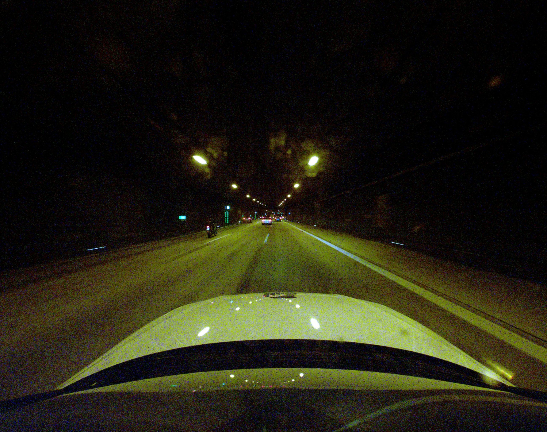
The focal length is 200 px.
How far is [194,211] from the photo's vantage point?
23.7 meters

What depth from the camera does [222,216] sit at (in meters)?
36.5

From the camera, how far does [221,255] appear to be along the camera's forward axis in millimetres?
8257

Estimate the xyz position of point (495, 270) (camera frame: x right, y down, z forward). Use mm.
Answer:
(5643, 1425, 5300)

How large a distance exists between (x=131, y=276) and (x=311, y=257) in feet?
18.3

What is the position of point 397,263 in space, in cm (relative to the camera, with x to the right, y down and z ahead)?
(378, 152, 643)

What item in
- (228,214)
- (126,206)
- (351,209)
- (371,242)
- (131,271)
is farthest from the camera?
(228,214)

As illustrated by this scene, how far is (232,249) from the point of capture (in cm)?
991

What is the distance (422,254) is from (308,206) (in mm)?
33979

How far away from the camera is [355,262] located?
6.79 meters

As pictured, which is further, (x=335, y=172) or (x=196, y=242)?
(x=335, y=172)

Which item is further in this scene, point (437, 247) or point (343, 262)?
point (437, 247)

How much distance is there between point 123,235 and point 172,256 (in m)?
6.82

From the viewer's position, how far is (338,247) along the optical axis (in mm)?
10222

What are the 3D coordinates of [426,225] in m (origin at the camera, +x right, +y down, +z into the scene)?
(6.65, 0.48, 9.11)

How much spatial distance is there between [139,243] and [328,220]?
2035 cm

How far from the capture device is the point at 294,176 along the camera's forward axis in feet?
65.0

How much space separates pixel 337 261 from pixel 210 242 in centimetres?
871

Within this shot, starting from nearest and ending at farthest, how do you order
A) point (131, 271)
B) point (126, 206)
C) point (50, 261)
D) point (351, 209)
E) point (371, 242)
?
point (131, 271) < point (50, 261) < point (371, 242) < point (126, 206) < point (351, 209)

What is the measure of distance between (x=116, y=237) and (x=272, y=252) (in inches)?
389

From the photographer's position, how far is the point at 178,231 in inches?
772

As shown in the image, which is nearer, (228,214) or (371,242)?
(371,242)

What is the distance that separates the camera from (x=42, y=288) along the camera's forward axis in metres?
4.70
